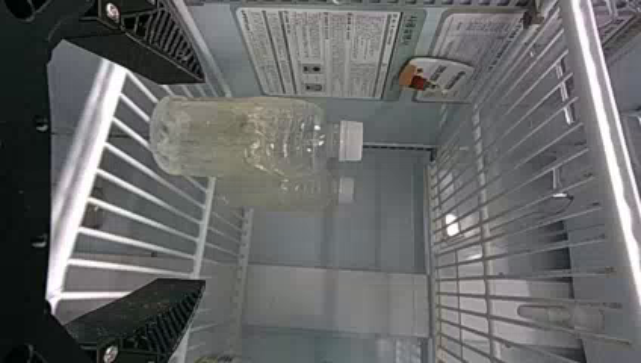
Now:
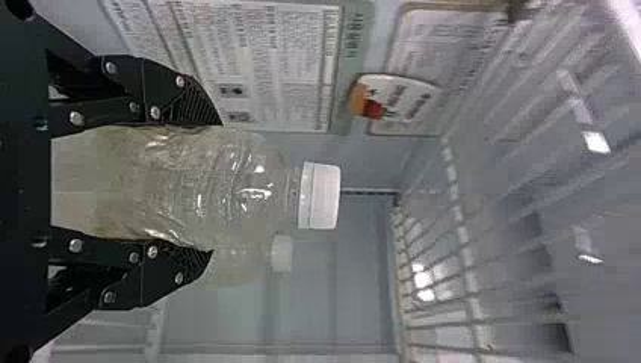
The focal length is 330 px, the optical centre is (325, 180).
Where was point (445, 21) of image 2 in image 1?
[479, 20]
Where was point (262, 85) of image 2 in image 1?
[335, 65]
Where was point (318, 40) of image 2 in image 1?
[381, 34]
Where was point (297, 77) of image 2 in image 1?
[362, 59]
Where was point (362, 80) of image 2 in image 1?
[412, 62]
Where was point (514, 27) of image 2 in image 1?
[530, 28]
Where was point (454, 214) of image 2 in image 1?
[477, 165]
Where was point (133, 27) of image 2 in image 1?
[251, 27]
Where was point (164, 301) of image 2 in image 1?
[248, 228]
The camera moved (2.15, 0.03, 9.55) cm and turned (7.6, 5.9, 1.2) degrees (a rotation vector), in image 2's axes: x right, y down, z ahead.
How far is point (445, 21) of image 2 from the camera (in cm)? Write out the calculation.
Match in image 1: (479, 20)
Lens distortion: small
Without the rotation = (479, 20) rotated by (-7.6, -5.9, -1.2) degrees = (430, 74)
Parallax in y = 74 − 21 = 53 px
Pixels from centre = 74 − 180 = -106 px
Depth = (focal length × move down − pixels from centre × move ahead) / parallax = (330 × 0.03 − (-106) × 9.55) / 53 = (9.9 − (-1012.3)) / 53 = 1022.2 / 53 = 19.3 cm
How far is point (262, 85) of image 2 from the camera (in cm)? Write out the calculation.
Match in image 1: (335, 65)
Lens distortion: small
Without the rotation = (335, 65) rotated by (-7.6, -5.9, -1.2) degrees = (299, 112)
Parallax in x = 299 − 262 = 37 px
Pixels from centre = 299 − 325 = -26 px
Depth = (focal length × move right − pixels from centre × move ahead) / parallax = (330 × 2.15 − (-26) × 9.55) / 37 = (709.5 − (-248.3)) / 37 = 957.8 / 37 = 25.9 cm
